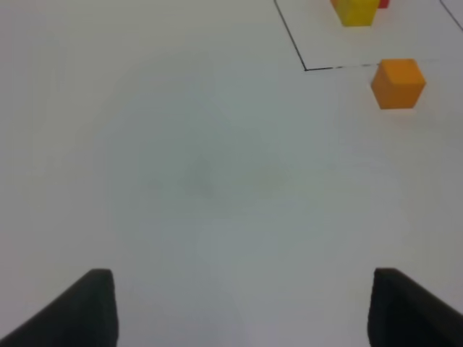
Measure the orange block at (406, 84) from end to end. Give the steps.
Real span ≈ 5.9 cm
Opposite edges: (372, 84), (425, 84)
Apparent span = 425 - 372 = 53 px
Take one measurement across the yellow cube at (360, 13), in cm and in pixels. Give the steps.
Real span ≈ 5.0 cm
Opposite edges: (337, 13), (375, 13)
Apparent span = 375 - 337 = 38 px
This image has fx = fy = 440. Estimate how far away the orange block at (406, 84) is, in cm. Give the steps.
Distance from the camera = focal length × real span / apparent span = 440 × 5.9 / 53 = 49.0 cm
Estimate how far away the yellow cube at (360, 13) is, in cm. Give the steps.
Distance from the camera = focal length × real span / apparent span = 440 × 5.0 / 38 = 57.9 cm
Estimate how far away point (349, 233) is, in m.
0.41
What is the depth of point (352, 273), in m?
0.39
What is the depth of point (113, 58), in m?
0.54
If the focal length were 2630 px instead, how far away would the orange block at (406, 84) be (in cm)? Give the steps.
Distance from the camera = focal length × real span / apparent span = 2630 × 5.9 / 53 = 292.8 cm
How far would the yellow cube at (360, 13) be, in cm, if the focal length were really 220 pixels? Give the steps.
Distance from the camera = focal length × real span / apparent span = 220 × 5.0 / 38 = 28.9 cm
